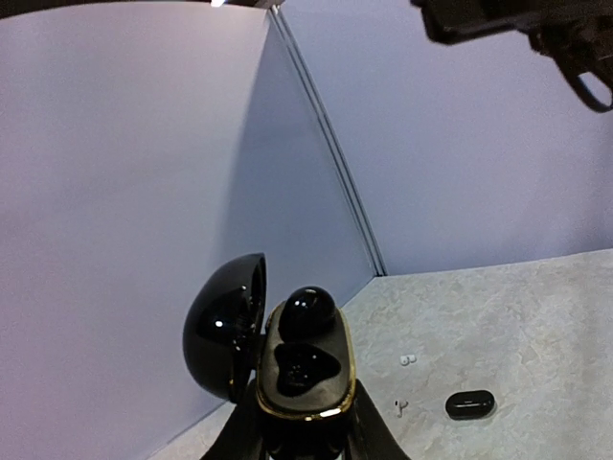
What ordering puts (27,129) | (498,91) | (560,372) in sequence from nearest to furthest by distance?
(560,372), (27,129), (498,91)

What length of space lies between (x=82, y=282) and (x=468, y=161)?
0.870 metres

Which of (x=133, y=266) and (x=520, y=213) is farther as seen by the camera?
(x=520, y=213)

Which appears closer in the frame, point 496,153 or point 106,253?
point 106,253

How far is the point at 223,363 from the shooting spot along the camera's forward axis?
0.074 metres

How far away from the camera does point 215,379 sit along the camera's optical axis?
7.5cm

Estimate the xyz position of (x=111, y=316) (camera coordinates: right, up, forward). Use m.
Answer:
(-0.348, -0.165, 0.507)

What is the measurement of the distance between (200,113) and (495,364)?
2.507 ft

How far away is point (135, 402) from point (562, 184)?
3.272 ft

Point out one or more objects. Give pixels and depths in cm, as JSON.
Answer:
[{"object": "open black case", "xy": [305, 413], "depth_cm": 5.8}]

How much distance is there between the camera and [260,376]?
0.068 metres

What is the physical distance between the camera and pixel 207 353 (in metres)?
0.075

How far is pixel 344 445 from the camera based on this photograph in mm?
62

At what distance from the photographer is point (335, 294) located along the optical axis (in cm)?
88.3

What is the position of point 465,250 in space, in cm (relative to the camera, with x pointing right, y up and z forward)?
(43.8, -6.7, 80.6)

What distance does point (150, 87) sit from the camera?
0.621m

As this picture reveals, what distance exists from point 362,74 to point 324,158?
0.273 meters

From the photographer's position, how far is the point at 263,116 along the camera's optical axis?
82.4 centimetres
